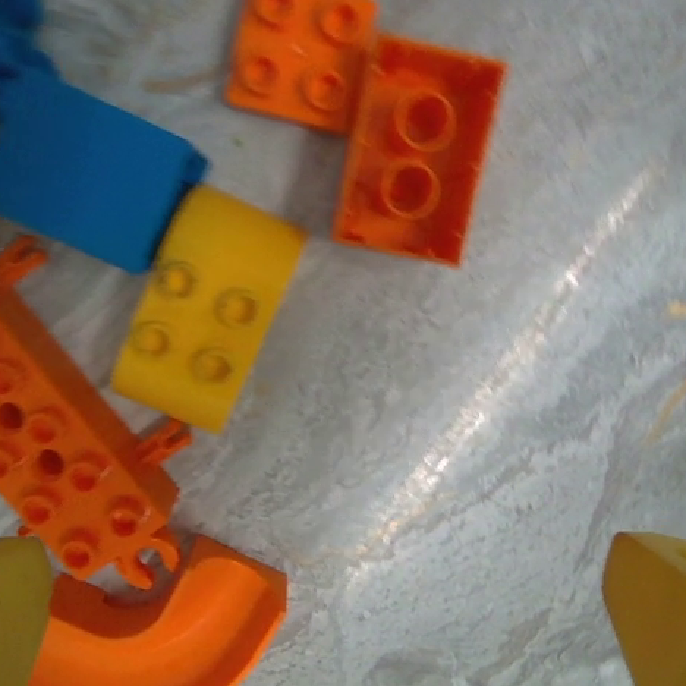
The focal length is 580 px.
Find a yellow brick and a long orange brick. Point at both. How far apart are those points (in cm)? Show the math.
Yellow brick: pixel (207, 321), depth ≈ 14.3 cm
Long orange brick: pixel (2, 396), depth ≈ 14.3 cm
Difference in the image plane ≈ 5.5 cm
Depth difference = 14.3 − 14.3 = 0.0 cm
Distance = √(difference in the image plane² + depth difference²) = √(5.5² + 0.0²) = 5.5 cm
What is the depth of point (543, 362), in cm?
16.8
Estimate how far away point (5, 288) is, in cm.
15.4
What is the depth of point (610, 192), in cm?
15.9
